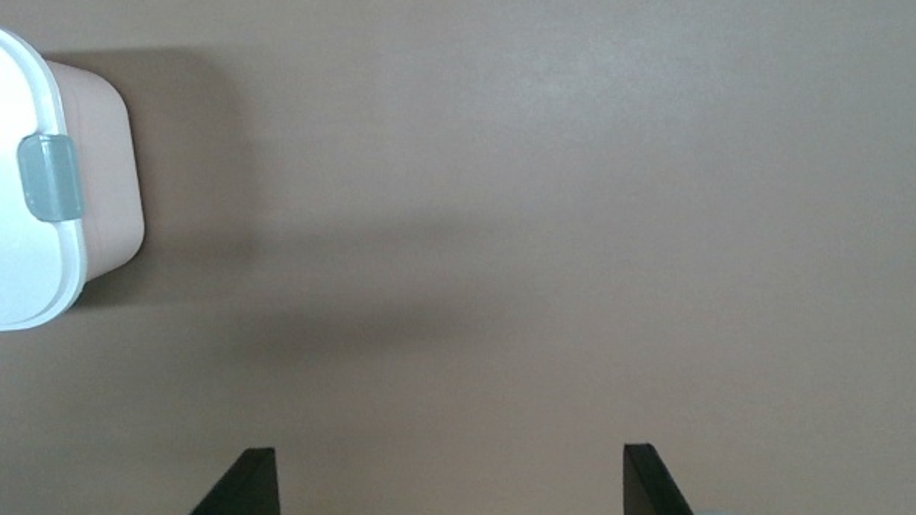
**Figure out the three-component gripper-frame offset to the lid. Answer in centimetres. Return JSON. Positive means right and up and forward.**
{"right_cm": -32.2, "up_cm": 5.3, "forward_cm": 28.3}

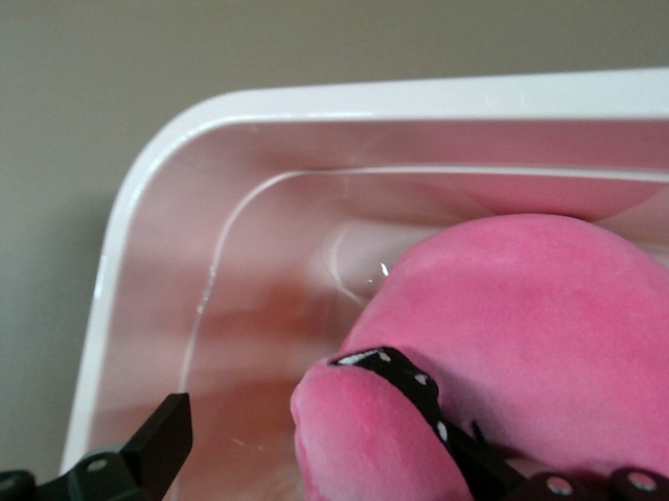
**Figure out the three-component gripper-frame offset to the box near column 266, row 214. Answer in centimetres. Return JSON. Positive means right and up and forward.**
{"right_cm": -2.3, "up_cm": 7.4, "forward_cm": 4.1}

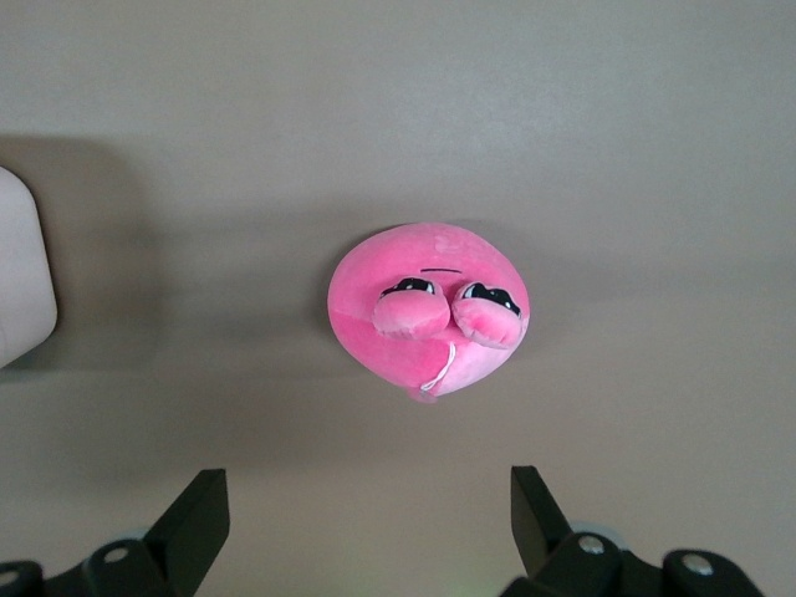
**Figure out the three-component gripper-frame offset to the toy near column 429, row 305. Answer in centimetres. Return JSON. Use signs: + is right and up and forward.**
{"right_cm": 3.2, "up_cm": 3.7, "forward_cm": 17.0}

